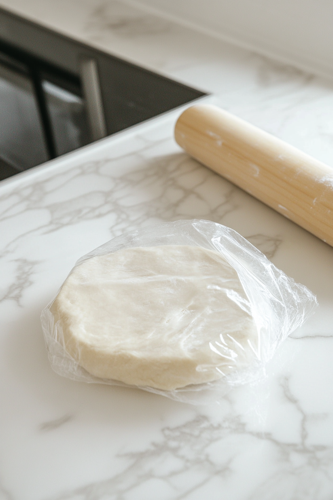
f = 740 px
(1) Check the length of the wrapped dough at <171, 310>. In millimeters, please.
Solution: Measured along its longest side, the wrapped dough at <171, 310> is about 228 mm.
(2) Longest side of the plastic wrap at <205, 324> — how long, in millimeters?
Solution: The physical length of the plastic wrap at <205, 324> comes to roughly 232 mm.
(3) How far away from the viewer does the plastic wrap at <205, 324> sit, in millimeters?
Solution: From the viewpoint of this photo, the plastic wrap at <205, 324> is 613 mm away.
